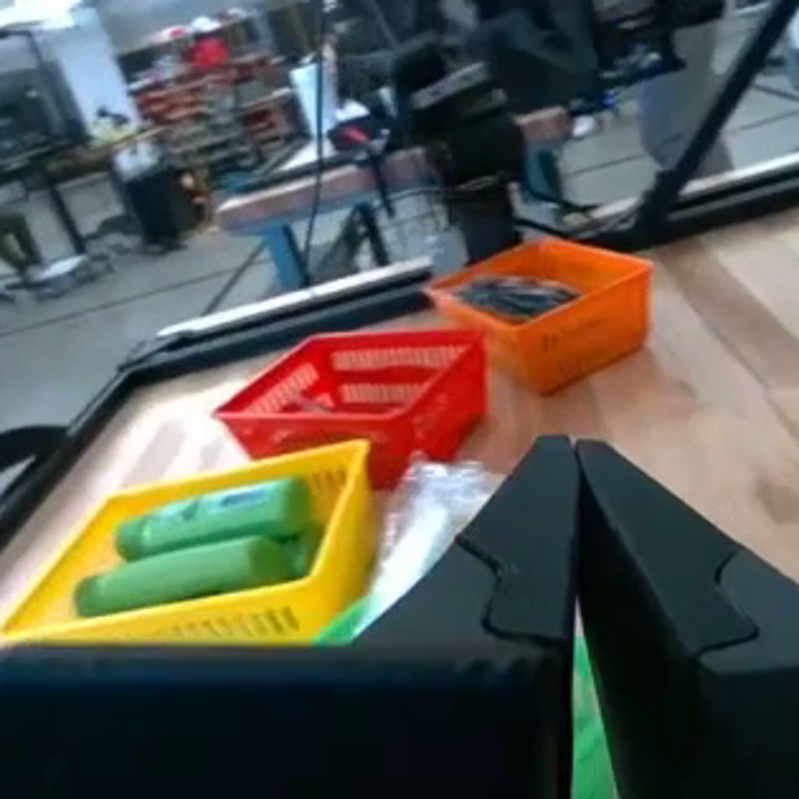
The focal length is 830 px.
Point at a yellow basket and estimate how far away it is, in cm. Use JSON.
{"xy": [280, 612], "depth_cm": 33.5}
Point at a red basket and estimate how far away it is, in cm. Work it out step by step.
Position in the image: (371, 384)
Opposite edges: (216, 409), (483, 409)
Size in pixels = 483 - 216 = 267 px
Real size ≈ 16.8 cm
Distance from the camera = focal length × real size / size in pixels = 830 × 16.8 / 267 = 52.2 cm
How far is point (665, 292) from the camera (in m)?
0.64
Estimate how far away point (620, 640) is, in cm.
7.8
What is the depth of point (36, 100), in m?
4.20
